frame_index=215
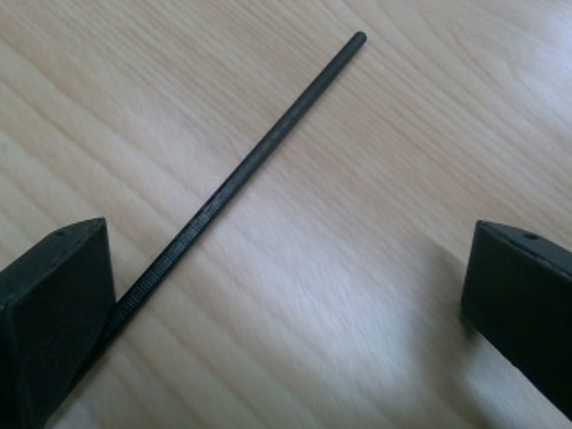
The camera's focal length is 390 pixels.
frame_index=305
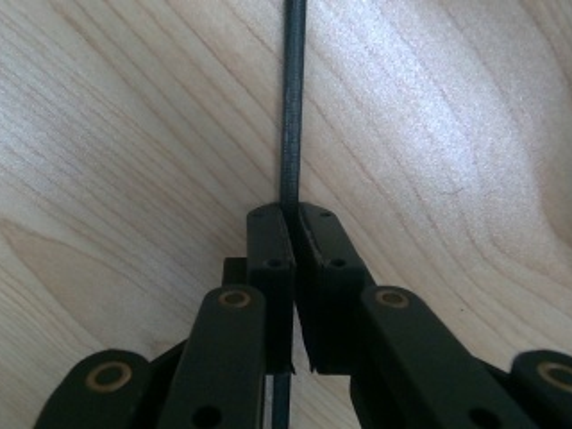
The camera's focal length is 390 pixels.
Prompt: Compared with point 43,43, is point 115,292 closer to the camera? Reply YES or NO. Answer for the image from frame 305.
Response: NO.

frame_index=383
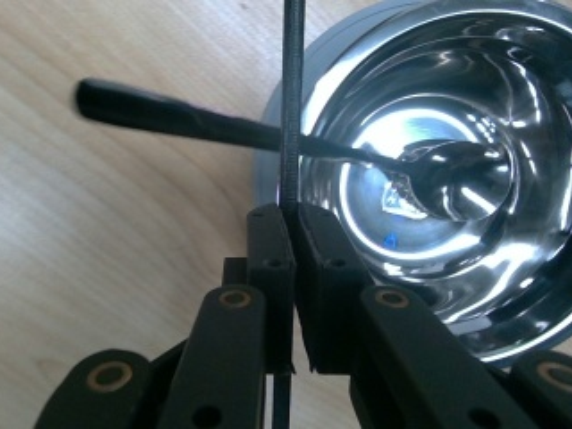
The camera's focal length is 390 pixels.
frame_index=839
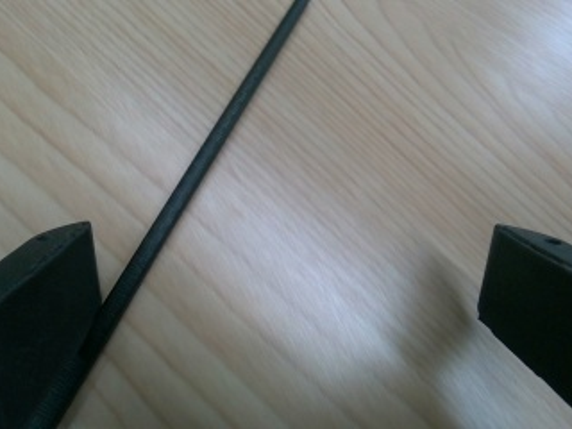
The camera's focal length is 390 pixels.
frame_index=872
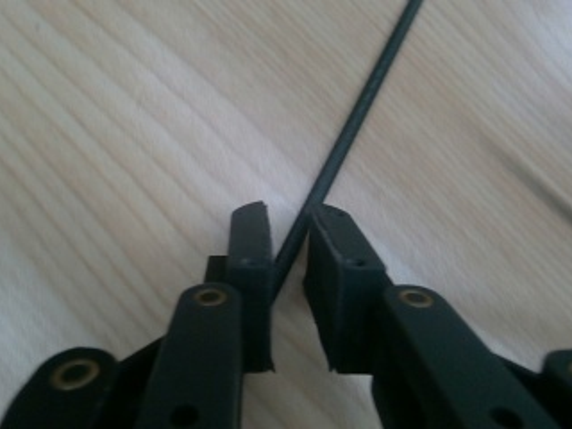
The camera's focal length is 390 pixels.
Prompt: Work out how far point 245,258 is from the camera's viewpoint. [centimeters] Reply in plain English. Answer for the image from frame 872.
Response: The depth of point 245,258 is 7.4 centimetres.

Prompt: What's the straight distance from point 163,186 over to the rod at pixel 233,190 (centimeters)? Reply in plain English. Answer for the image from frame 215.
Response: The actual distance between point 163,186 and the rod at pixel 233,190 is close to 2.0 centimetres.

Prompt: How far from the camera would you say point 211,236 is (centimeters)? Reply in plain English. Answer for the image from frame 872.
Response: The camera sees point 211,236 at a depth of 11.2 centimetres.

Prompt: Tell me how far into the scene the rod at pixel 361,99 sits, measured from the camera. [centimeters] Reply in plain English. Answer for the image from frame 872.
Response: From where the picture was taken, the rod at pixel 361,99 is about 12.8 centimetres away.

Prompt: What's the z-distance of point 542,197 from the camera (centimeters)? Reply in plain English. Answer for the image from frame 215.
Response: Along the camera's viewing axis, point 542,197 is 11.5 centimetres out.

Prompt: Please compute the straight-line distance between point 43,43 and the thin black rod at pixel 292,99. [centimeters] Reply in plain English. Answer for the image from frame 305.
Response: The distance of point 43,43 from the thin black rod at pixel 292,99 is about 6.2 centimetres.

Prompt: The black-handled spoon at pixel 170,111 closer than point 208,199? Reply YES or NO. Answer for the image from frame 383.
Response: YES.

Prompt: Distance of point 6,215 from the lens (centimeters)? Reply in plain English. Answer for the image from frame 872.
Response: From where the picture was taken, point 6,215 is about 10.7 centimetres away.

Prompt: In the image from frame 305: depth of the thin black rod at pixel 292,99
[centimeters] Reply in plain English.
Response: The thin black rod at pixel 292,99 has a depth from the camera of 9.6 centimetres.

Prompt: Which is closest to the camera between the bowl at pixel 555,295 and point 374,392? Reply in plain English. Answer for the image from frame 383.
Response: Of the two, the bowl at pixel 555,295 and point 374,392, the one nearest the camera is point 374,392.

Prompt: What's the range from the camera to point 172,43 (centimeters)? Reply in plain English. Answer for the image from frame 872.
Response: In camera coordinates, point 172,43 has a depth of 12.6 centimetres.

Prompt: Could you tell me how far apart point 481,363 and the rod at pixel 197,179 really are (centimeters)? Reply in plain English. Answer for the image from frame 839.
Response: The Euclidean distance from point 481,363 to the rod at pixel 197,179 measures 8.7 centimetres.

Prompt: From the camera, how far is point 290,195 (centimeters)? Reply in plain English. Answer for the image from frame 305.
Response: The distance from the camera to point 290,195 is 10.3 centimetres.

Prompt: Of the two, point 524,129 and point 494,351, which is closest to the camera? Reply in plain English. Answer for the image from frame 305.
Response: Between point 524,129 and point 494,351, the one closer to the camera is point 524,129.

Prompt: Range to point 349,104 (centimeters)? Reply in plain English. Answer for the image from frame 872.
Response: Point 349,104 has a depth from the camera of 12.7 centimetres.

